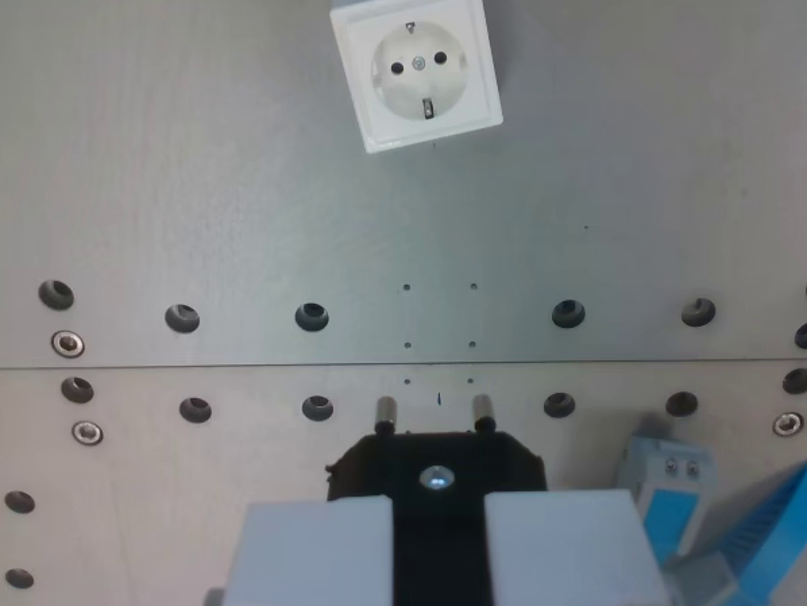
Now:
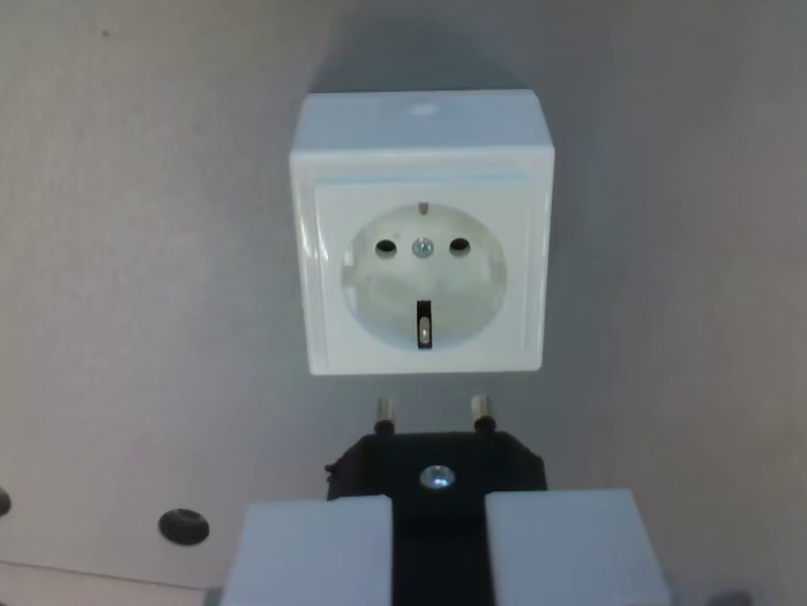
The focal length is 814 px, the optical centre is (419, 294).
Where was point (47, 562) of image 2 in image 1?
[226, 362]
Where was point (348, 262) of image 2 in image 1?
[375, 72]
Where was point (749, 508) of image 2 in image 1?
[690, 234]
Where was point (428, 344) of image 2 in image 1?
[431, 116]
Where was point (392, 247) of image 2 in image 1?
[400, 68]
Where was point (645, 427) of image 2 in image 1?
[600, 184]
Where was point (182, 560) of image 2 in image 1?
[314, 345]
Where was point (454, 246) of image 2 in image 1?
[437, 59]
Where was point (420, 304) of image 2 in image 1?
[424, 100]
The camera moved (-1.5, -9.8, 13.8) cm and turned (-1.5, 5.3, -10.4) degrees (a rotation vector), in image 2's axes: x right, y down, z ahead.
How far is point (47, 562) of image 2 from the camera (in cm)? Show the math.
In image 1: (226, 362)
Lens distortion: small
With the camera's turn undone = (226, 362) rotated by (1.5, -5.3, 10.4) degrees = (138, 298)
Parallax in y = 298 - 562 = -264 px
Pixels from centre = 298 - 294 = 4 px
Depth = (focal length * move down - pixels from centre * move ahead) / parallax = (814 * (-9.8) - 4 * 13.8) / (-264) = (-7977.2 - 55.2) / (-264) = -8032.4 / (-264) = 30.4 cm
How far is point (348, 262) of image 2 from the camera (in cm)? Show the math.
In image 1: (375, 72)
Lens distortion: small
With the camera's turn undone = (375, 72) rotated by (1.5, -5.3, 10.4) degrees = (342, 36)
Parallax in y = 36 - 262 = -226 px
Pixels from centre = 36 - 294 = -258 px
Depth = (focal length * move down - pixels from centre * move ahead) / parallax = (814 * (-9.8) - (-258) * 13.8) / (-226) = (-7977.2 - (-3560.4)) / (-226) = -4416.8 / (-226) = 19.5 cm
